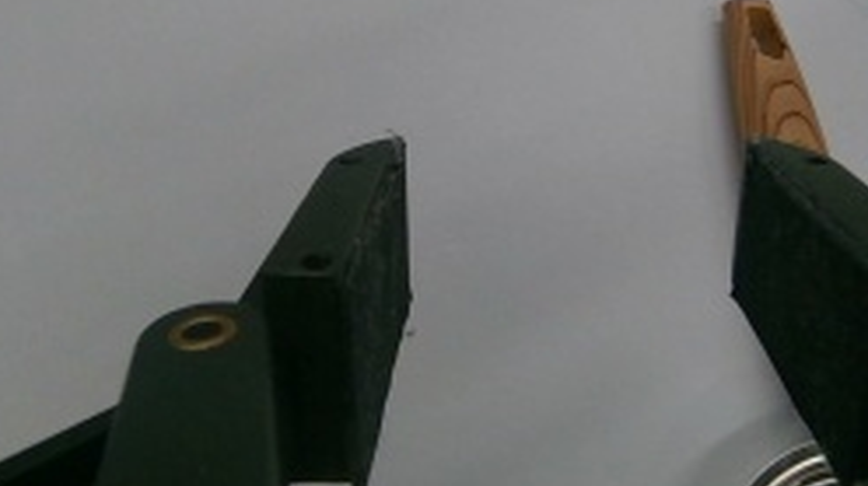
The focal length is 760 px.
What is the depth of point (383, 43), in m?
0.226
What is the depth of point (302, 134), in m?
0.207
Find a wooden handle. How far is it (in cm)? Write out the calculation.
Position in the image: (771, 78)
Edge pixels: (728, 85), (800, 71)
Size in pixels = √((800 − 728)² + (85 − 71)²) = 73 px
True size ≈ 2.0 cm
Depth = focal length × true size / size in pixels = 760 × 2.0 / 73 = 20.8 cm
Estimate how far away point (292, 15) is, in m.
0.229
